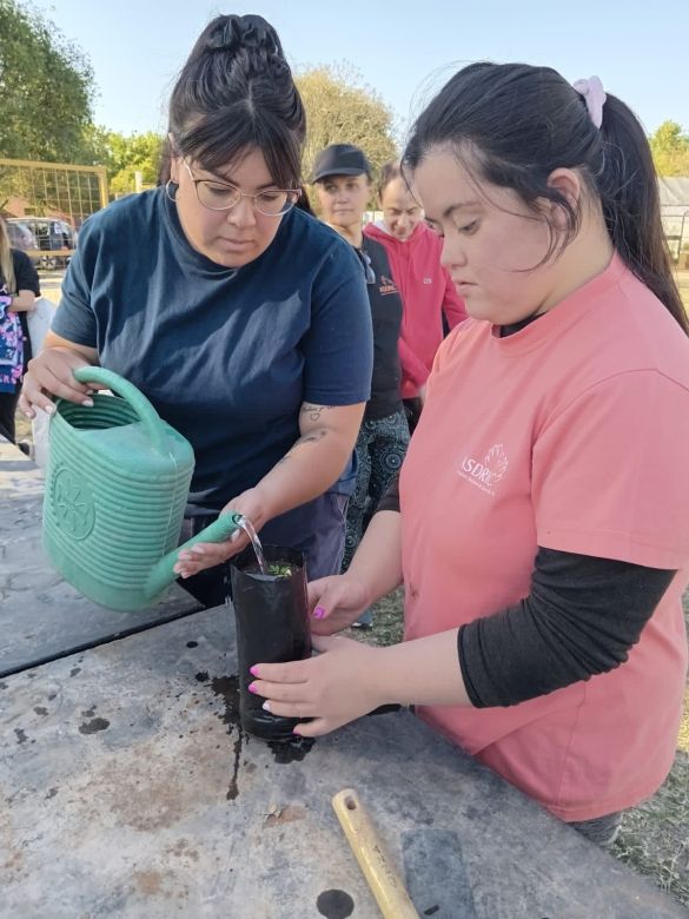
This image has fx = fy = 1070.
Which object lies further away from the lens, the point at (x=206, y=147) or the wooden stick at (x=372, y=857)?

The point at (x=206, y=147) lies farther out.

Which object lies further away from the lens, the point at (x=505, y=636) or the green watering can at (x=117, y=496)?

The green watering can at (x=117, y=496) lies farther out.

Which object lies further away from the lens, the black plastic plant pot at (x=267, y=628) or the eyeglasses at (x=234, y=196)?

The eyeglasses lies farther out.

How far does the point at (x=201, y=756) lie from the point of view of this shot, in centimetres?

Depth: 129.0 centimetres.

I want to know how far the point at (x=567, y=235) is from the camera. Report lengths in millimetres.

Depth: 1146 millimetres.

